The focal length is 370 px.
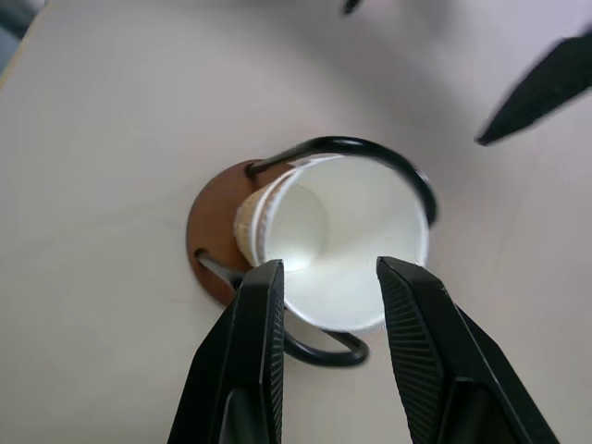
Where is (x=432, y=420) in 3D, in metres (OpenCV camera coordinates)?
(0.025, 0.035, 0.064)

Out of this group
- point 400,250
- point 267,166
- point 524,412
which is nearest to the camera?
point 524,412

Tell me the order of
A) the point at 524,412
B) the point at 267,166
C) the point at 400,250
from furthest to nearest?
the point at 267,166 → the point at 400,250 → the point at 524,412

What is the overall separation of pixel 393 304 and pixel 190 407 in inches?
1.99

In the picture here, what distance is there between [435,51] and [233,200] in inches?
9.14

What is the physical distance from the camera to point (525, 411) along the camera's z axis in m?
0.056

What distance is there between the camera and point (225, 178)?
0.234 m

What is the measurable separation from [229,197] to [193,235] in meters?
0.033

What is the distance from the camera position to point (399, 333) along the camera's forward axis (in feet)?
0.268

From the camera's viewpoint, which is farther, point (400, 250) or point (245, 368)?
point (400, 250)

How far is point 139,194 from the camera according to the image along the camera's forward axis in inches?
8.63

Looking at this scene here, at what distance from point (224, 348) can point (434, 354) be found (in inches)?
1.45

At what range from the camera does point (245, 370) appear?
6.1 centimetres

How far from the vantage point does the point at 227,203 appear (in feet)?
0.767

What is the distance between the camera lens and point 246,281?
82 millimetres

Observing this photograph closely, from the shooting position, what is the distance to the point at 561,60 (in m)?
0.138

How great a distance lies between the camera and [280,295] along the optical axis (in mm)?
88

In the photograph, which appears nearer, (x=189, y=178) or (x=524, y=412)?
(x=524, y=412)

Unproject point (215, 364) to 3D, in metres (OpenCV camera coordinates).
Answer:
(-0.013, 0.025, 0.063)

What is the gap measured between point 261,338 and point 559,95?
0.157 m

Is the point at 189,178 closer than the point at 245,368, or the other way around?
the point at 245,368

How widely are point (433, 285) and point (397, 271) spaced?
1.0cm

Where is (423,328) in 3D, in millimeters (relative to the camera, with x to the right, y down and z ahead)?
(24, 20, 67)
